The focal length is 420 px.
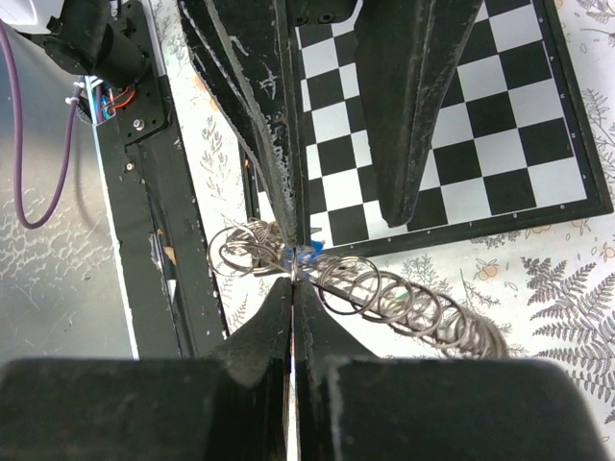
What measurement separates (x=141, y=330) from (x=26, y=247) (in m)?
0.238

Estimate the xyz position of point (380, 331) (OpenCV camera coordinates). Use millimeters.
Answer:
(69, 96, 396)

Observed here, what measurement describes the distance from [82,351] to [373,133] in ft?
1.693

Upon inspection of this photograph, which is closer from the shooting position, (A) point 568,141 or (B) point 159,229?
(A) point 568,141

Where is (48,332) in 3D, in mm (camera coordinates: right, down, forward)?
(-343, 135, 535)

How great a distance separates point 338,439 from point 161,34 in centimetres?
60.7

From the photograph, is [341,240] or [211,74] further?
[341,240]

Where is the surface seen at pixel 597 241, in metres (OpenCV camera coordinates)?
(0.240, 0.009, 0.347)

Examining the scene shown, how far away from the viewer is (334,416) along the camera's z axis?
0.108 feet

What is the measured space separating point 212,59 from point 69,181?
51.3 cm

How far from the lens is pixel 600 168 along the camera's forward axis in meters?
0.335

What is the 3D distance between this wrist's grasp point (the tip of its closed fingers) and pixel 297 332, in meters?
0.054

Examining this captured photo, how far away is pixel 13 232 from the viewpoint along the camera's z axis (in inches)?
22.95

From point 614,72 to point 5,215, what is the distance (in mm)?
753

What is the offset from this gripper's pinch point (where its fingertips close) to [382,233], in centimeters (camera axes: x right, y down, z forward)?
(7.4, -1.7, 23.8)

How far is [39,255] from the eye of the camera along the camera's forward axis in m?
0.559

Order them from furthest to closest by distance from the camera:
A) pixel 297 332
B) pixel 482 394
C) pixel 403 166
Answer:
pixel 403 166
pixel 297 332
pixel 482 394

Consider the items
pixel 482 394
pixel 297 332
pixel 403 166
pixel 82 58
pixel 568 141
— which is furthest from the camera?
pixel 82 58

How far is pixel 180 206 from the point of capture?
19.34 inches

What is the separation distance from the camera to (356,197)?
0.400 m

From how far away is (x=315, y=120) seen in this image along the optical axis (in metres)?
0.424

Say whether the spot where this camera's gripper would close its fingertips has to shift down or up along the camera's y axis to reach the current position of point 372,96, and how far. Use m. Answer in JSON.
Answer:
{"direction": "up", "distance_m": 0.064}

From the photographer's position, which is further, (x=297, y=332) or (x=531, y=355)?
(x=531, y=355)

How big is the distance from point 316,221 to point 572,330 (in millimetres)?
238

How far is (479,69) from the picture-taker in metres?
0.377

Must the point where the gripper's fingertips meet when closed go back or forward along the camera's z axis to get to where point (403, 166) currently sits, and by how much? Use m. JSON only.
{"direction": "back", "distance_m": 0.025}

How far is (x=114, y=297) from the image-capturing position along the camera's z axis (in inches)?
19.86
